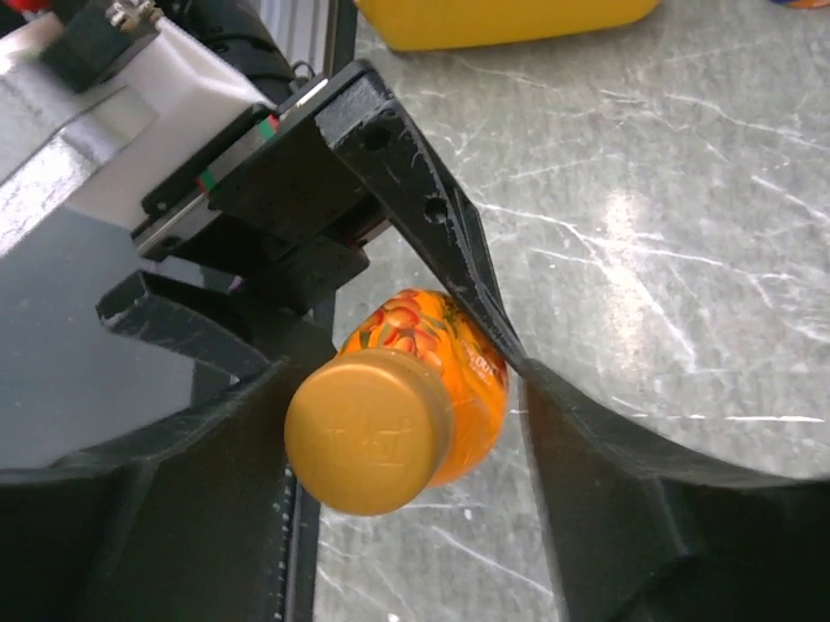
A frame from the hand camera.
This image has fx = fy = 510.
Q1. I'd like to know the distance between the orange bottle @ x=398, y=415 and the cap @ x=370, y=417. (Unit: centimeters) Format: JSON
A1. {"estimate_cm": 0.7}

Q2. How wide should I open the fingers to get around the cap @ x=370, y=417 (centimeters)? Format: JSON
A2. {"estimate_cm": 3.9}

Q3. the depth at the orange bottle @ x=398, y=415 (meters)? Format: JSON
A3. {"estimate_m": 0.120}

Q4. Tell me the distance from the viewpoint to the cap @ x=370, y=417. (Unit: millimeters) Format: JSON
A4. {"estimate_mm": 121}

